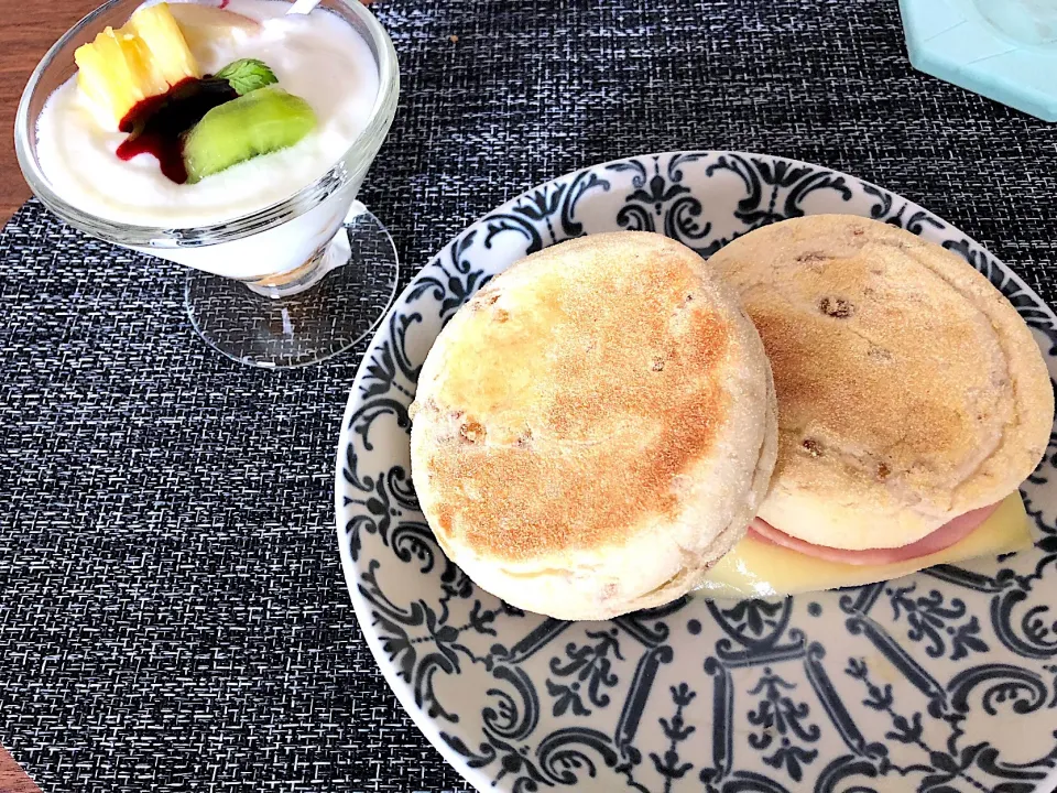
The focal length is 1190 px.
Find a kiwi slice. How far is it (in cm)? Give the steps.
Pixel: (246, 130)
Edge pixels: (184, 158), (307, 104)
Size in pixels = sqrt((307 - 184)**2 + (158 - 104)**2) = 134 px
Actual size ~ 3.4 cm
Distance = focal length * actual size / size in pixels = 1190 * 3.4 / 134 = 30.2 cm
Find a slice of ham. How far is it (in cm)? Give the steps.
Pixel: (879, 555)
Edge pixels: (749, 535), (995, 509)
Size in pixels = sqrt((995 - 749)**2 + (535 - 509)**2) = 247 px
Actual size ~ 6.1 cm
Distance = focal length * actual size / size in pixels = 1190 * 6.1 / 247 = 29.4 cm
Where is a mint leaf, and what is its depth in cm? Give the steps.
Pixel: (247, 75)
Edge pixels: (214, 75), (278, 78)
Size in pixels = sqrt((278 - 214)**2 + (78 - 75)**2) = 64 px
Actual size ~ 1.7 cm
Distance = focal length * actual size / size in pixels = 1190 * 1.7 / 64 = 31.6 cm
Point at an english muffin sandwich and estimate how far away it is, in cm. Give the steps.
Pixel: (596, 426)
Edge pixels: (510, 601), (685, 248)
Size in pixels = sqrt((685 - 510)**2 + (601 - 248)**2) = 394 px
Actual size ~ 9.1 cm
Distance = focal length * actual size / size in pixels = 1190 * 9.1 / 394 = 27.5 cm
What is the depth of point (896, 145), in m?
0.380
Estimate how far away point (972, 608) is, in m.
0.289
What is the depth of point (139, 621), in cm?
30.9
